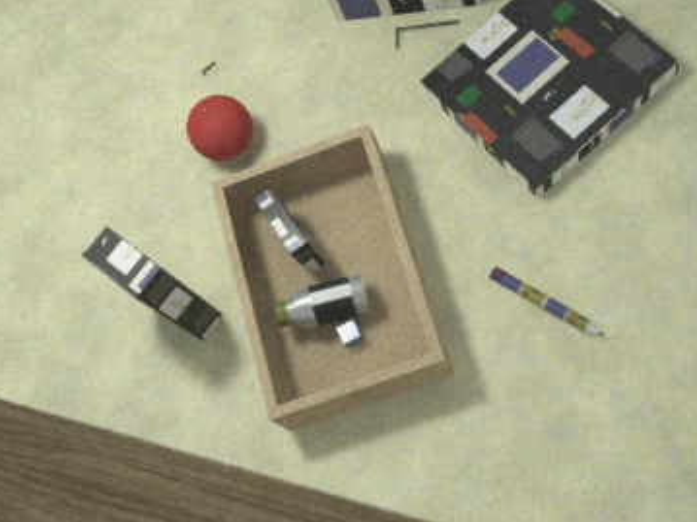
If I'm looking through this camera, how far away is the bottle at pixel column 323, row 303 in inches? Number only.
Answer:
41.6
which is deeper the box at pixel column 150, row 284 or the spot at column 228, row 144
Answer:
spot at column 228, row 144
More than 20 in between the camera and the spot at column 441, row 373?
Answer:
yes
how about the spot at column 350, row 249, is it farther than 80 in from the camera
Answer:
no
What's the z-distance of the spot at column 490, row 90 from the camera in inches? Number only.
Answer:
44.2
